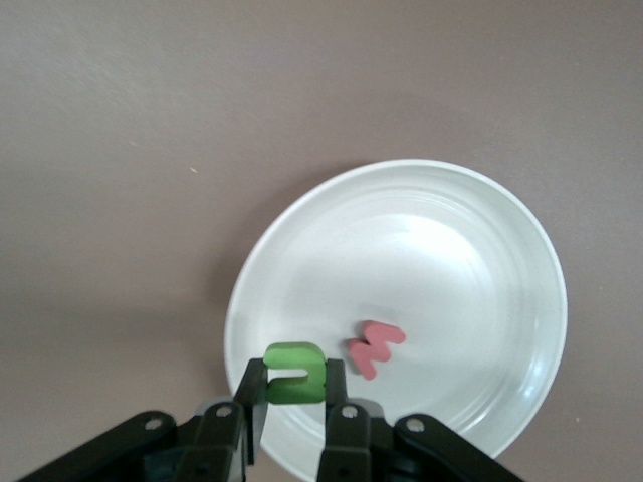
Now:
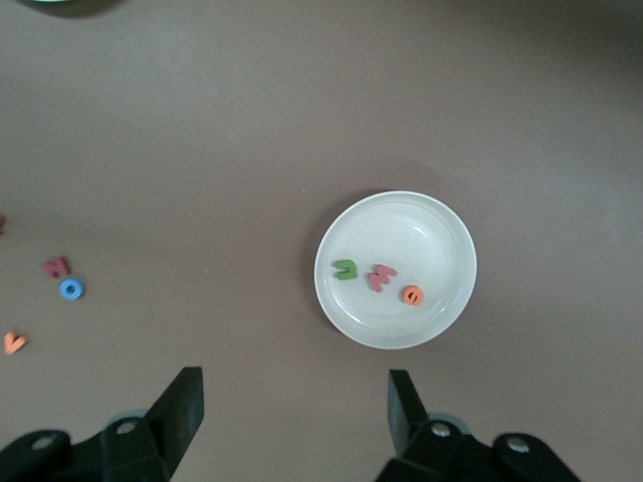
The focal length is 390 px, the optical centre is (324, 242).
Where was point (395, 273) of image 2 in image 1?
[402, 337]
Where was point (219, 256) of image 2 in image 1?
[11, 329]
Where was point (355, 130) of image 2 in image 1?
[300, 36]
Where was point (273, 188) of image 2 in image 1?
[127, 169]
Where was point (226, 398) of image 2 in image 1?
out of view
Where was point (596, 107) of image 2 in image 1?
out of view
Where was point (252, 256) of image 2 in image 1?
[91, 323]
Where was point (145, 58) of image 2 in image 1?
out of view
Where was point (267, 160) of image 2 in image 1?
[108, 106]
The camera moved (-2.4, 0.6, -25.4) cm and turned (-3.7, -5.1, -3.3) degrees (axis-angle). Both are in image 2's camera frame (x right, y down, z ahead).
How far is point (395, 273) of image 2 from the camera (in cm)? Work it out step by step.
Same point in image 1: (402, 337)
Lens distortion: small
With the camera's turn undone = (402, 337) rotated by (3.7, 5.1, 3.3) degrees = (432, 318)
Parallax in y = 318 - 273 = 45 px
Pixels from centre = 318 - 242 = 76 px
Depth = (focal length * move down - pixels from centre * move ahead) / parallax = (390 * 0.6 - 76 * (-25.4)) / 45 = (234 - (-1930.4)) / 45 = 2164.4 / 45 = 48.1 cm
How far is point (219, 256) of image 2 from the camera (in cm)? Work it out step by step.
Same point in image 1: (11, 329)
Lens distortion: small
With the camera's turn undone = (11, 329) rotated by (3.7, 5.1, 3.3) degrees = (64, 282)
Parallax in x = 64 - 219 = -155 px
Pixels from centre = 64 - 324 = -260 px
Depth = (focal length * move right - pixels from centre * move ahead) / parallax = (390 * (-2.4) - (-260) * (-25.4)) / (-155) = (-936 - 6604) / (-155) = -7540 / (-155) = 48.6 cm
